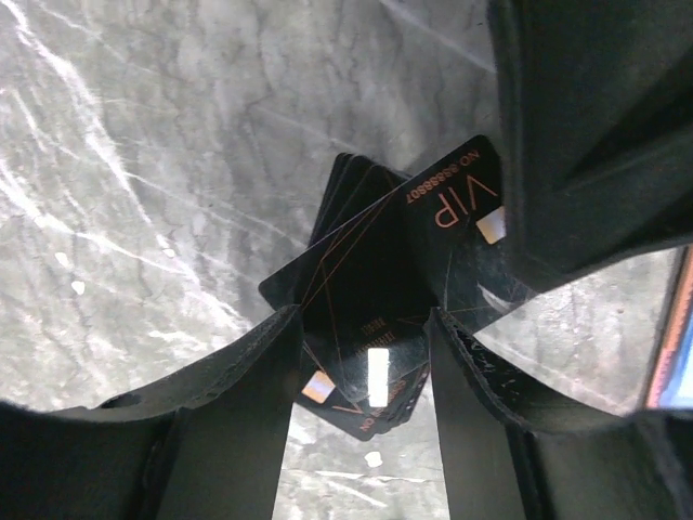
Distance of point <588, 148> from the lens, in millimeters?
80 millimeters.
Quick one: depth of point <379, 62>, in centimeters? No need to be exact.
13 centimeters or so.
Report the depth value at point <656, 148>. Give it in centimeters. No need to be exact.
Roughly 7 centimeters from the viewpoint.
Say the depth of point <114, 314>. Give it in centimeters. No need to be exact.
Approximately 17 centimeters.
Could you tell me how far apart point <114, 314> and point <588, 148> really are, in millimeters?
The distance is about 157 millimeters.
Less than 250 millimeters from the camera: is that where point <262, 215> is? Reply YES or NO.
YES.
